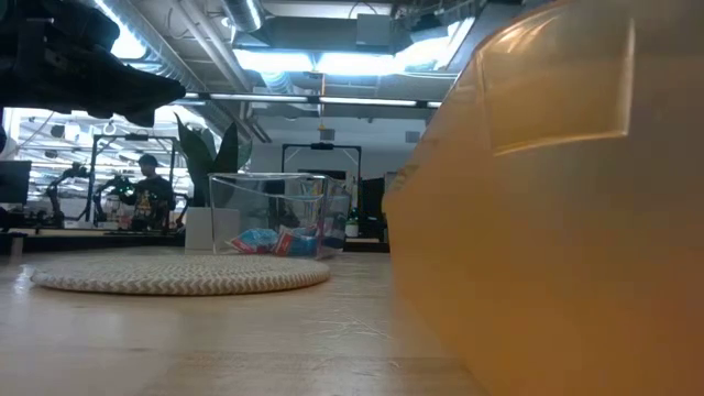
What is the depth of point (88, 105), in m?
0.385
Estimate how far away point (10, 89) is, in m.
0.366
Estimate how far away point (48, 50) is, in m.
0.304
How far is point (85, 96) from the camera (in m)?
0.385
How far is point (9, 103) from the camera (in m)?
0.383
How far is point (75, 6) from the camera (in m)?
0.366
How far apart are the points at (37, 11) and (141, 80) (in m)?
0.146
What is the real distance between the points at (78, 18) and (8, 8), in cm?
7.7
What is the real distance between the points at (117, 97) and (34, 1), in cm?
14.9
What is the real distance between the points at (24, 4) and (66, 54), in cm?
8.4
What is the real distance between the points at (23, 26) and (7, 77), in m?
0.100
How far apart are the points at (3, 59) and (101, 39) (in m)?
0.090
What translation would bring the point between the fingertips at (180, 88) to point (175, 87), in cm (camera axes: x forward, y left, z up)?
-1.0, 0.1, -0.2
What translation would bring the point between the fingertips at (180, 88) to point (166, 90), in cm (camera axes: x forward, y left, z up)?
-1.2, 0.9, -0.6
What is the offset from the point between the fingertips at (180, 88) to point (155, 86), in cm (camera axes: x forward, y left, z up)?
-1.6, 1.9, -0.2
